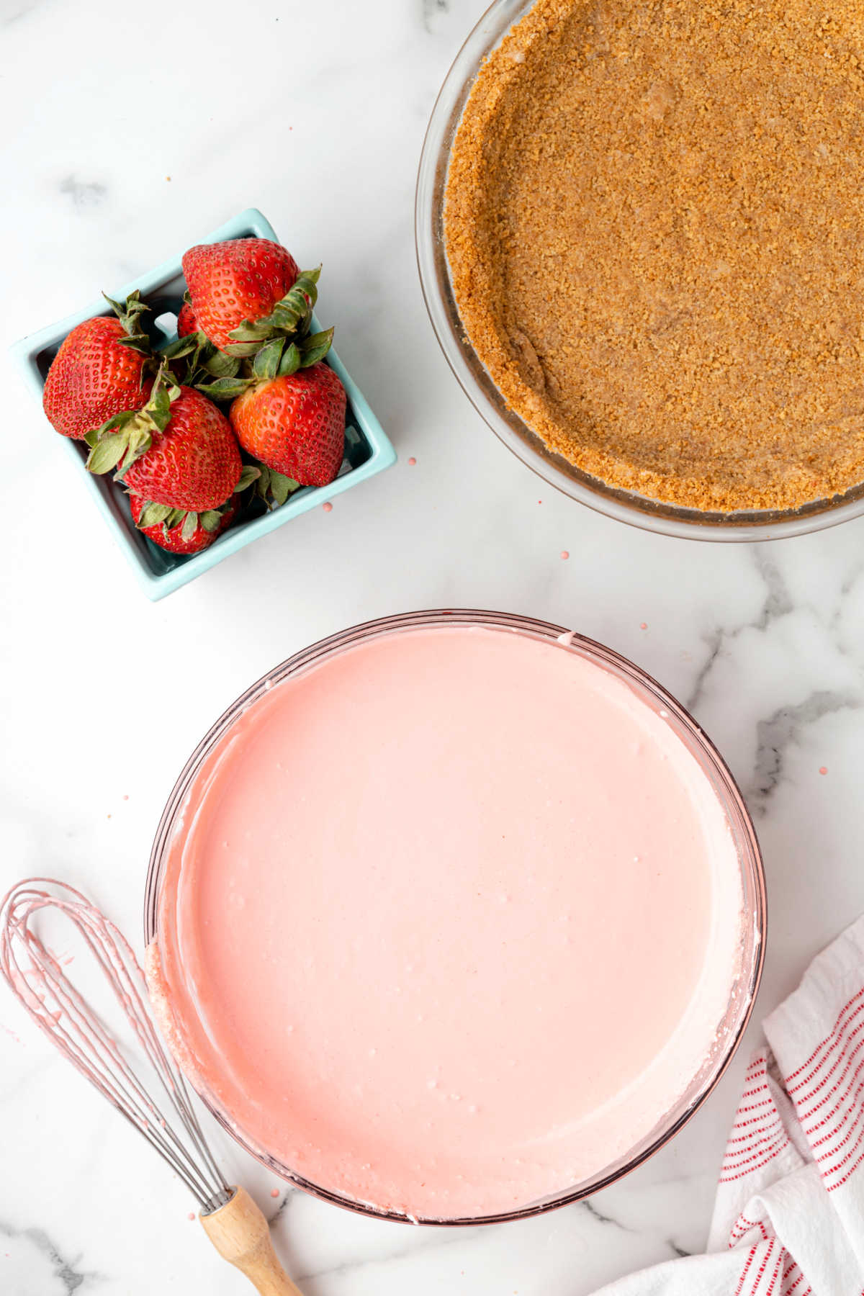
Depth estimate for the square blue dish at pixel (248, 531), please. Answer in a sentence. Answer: The square blue dish at pixel (248, 531) sits about 515 millimeters away.
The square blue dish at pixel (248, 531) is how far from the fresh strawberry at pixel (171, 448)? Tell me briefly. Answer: roughly 52 millimeters
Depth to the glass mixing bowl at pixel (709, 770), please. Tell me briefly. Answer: Depth: 526 millimeters.
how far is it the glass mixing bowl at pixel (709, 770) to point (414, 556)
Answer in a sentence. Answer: I get 159 millimeters.
